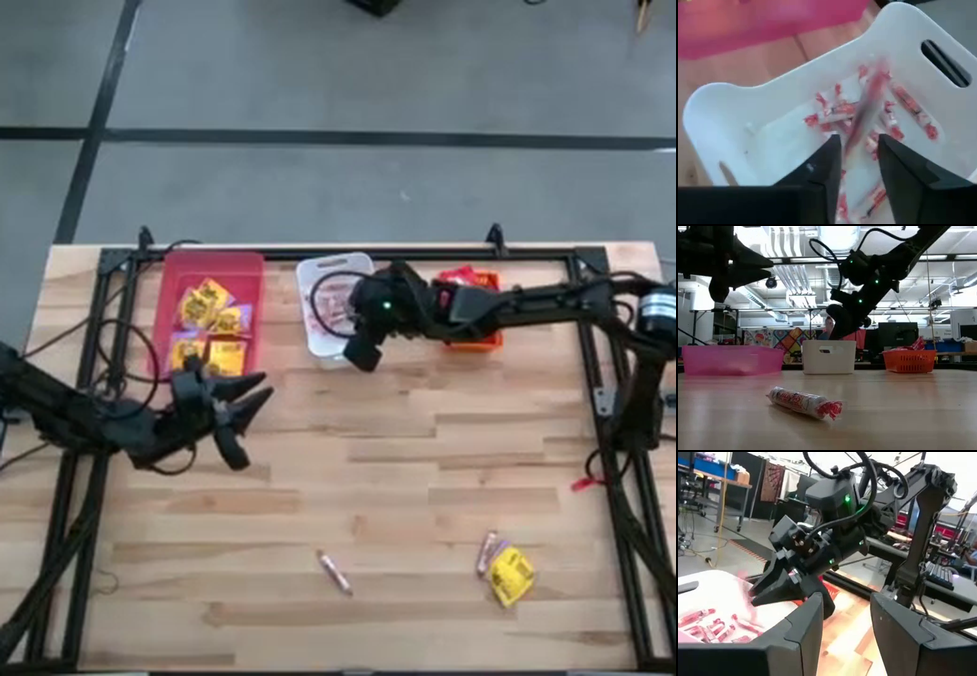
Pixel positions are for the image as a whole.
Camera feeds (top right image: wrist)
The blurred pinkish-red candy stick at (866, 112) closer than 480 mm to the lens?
yes

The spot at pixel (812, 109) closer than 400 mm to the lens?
yes

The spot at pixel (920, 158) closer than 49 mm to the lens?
no

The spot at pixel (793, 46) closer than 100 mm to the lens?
no

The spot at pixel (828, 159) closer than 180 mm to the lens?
yes

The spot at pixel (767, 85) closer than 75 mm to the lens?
no

